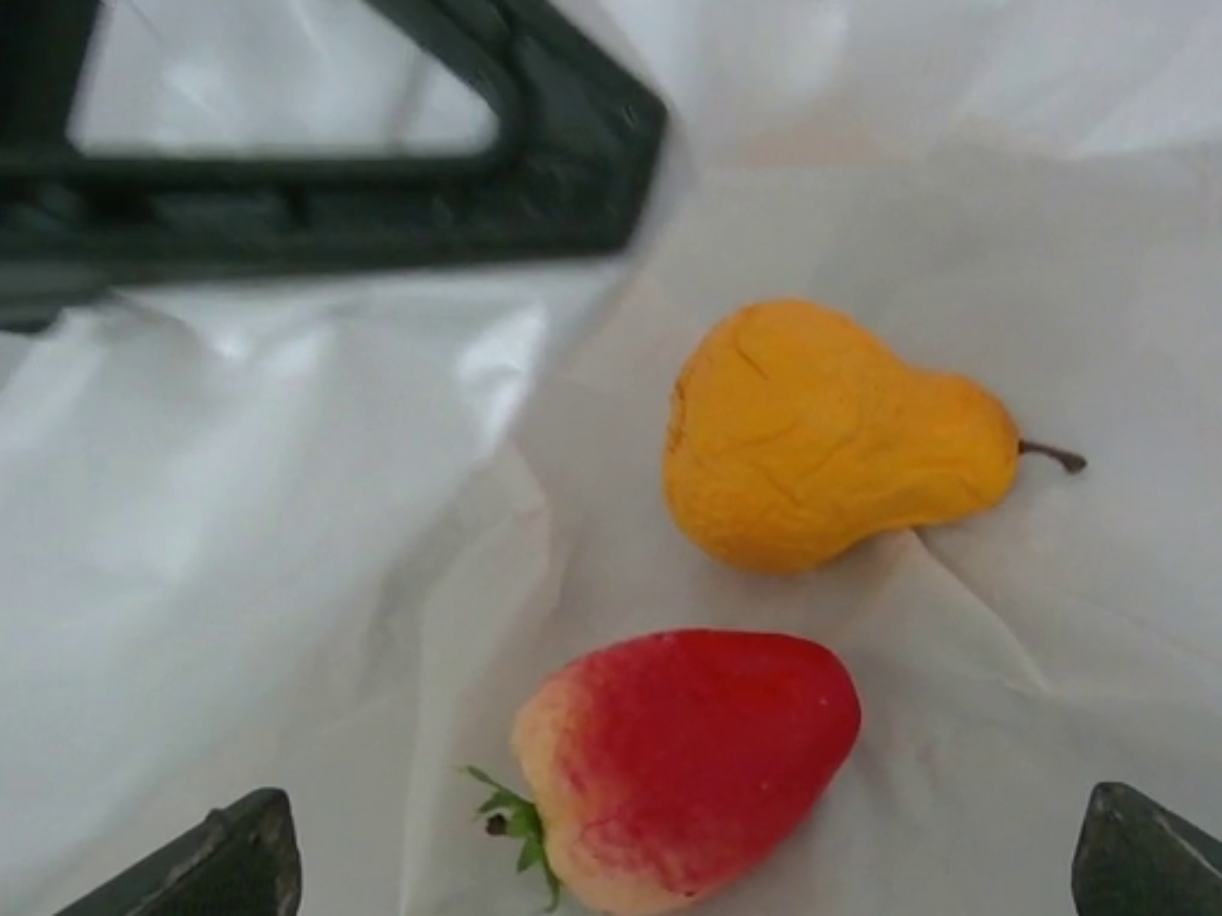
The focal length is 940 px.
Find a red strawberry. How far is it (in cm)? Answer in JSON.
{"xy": [673, 764], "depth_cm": 18.1}
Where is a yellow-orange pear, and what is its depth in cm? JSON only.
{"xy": [828, 436], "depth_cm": 21.2}
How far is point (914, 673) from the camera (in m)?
0.223
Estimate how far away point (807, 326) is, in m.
0.225
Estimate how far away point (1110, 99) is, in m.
0.315
